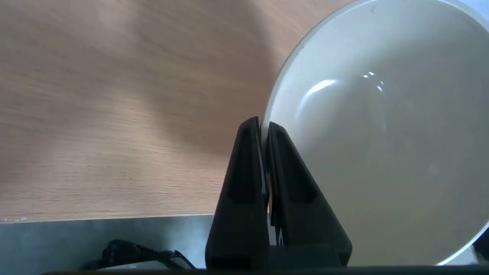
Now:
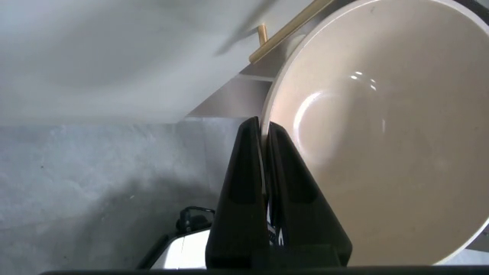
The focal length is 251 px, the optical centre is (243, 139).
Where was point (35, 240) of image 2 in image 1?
out of view
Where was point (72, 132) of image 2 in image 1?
hidden
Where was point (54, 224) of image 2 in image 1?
out of view
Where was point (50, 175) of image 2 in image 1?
out of view
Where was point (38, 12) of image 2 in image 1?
out of view
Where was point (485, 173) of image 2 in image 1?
out of view
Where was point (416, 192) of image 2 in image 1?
out of view
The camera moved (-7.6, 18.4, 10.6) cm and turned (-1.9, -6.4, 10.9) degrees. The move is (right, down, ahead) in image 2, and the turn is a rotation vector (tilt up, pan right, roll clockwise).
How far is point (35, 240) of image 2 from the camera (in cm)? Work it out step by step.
Same point in image 1: out of view, so can't triangulate
Estimated depth ≈ 56.1 cm
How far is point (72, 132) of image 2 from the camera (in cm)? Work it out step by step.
Same point in image 1: hidden, so can't triangulate
Estimated depth ≈ 61.8 cm
